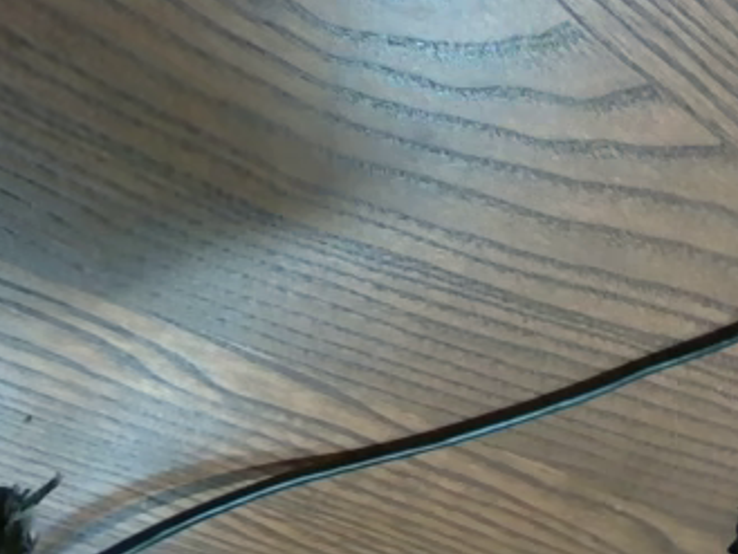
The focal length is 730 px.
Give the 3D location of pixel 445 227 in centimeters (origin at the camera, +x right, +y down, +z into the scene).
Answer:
(2.1, -1.4, 20.2)

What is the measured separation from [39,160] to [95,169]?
1.2 cm

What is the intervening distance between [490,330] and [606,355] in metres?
0.044

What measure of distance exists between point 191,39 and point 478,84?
0.233 feet

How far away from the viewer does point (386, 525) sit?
0.247m

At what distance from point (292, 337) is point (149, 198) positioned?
5.5 cm

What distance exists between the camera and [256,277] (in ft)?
0.643

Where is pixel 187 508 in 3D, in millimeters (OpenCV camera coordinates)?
(-56, 71, 225)

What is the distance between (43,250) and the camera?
18.1cm

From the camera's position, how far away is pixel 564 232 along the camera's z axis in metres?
0.211

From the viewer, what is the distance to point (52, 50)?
0.531 feet

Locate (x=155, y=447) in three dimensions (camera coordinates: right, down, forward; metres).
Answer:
(-0.061, 0.049, 0.213)

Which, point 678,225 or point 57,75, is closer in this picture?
point 57,75

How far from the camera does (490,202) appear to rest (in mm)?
202

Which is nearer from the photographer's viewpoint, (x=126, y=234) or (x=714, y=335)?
(x=126, y=234)

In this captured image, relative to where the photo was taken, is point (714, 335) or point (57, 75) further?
point (714, 335)

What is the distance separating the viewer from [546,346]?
228mm

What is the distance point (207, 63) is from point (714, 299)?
0.571 ft

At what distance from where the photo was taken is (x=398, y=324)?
212 mm

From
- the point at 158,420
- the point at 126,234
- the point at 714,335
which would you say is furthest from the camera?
the point at 714,335

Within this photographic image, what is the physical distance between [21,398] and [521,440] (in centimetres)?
15.3

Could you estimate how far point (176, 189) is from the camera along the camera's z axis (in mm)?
181

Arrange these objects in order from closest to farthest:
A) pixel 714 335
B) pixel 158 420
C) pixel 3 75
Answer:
pixel 3 75 < pixel 158 420 < pixel 714 335
